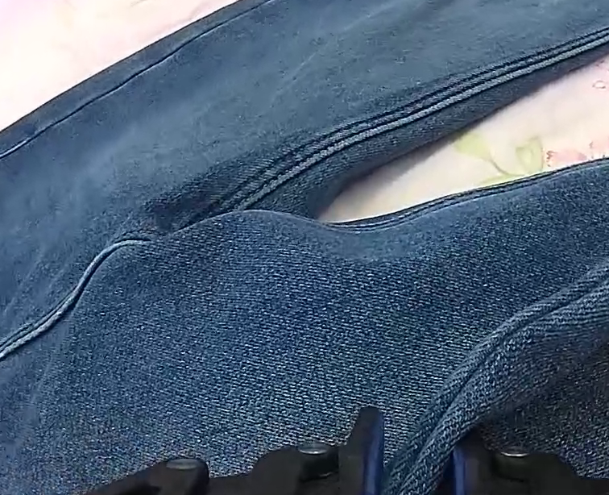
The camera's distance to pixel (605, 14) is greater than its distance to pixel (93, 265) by 8.5 centimetres.
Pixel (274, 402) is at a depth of 18.3 centimetres.
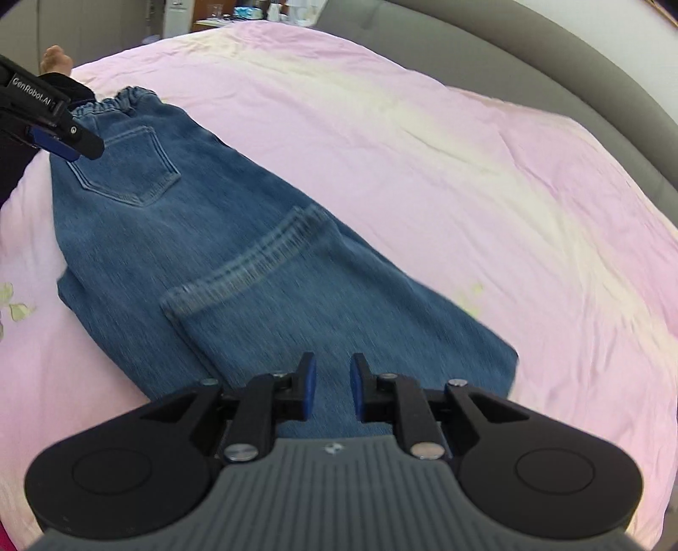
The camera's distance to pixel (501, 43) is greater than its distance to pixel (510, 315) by 41.6 centimetres.
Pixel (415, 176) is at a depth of 43.9 centimetres.
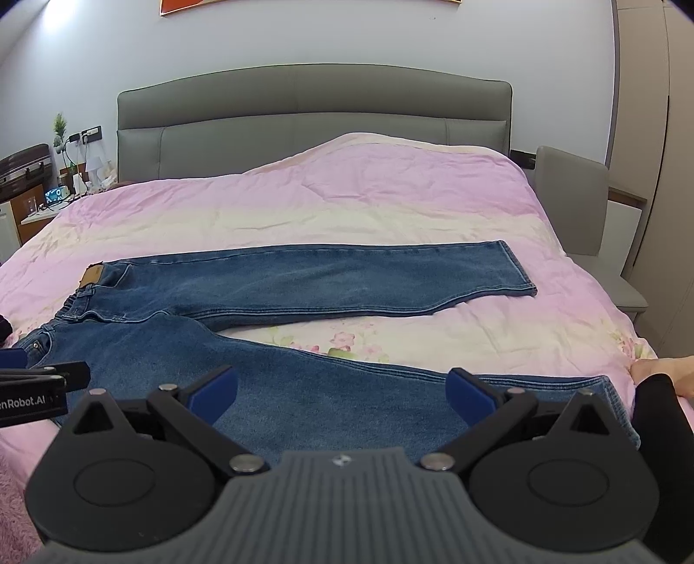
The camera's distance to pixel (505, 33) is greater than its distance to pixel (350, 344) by 57.6 centimetres.
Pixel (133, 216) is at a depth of 78.3 centimetres.
